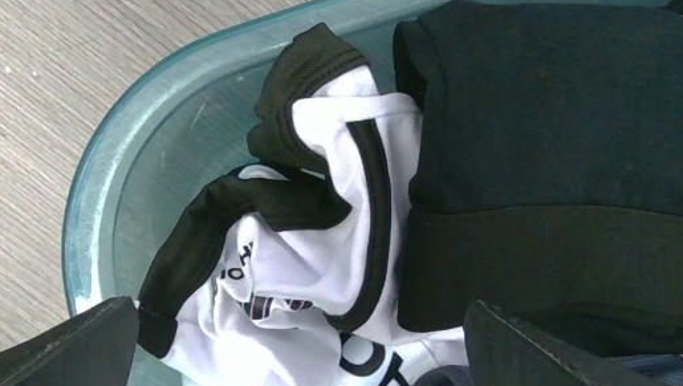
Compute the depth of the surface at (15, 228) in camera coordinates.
251 mm
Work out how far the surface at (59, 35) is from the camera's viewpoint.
253 mm
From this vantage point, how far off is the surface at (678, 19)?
192 mm
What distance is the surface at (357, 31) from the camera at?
188 mm
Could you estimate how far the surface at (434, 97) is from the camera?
175 mm
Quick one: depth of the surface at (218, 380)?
201 mm
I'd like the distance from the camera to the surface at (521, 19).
182 mm
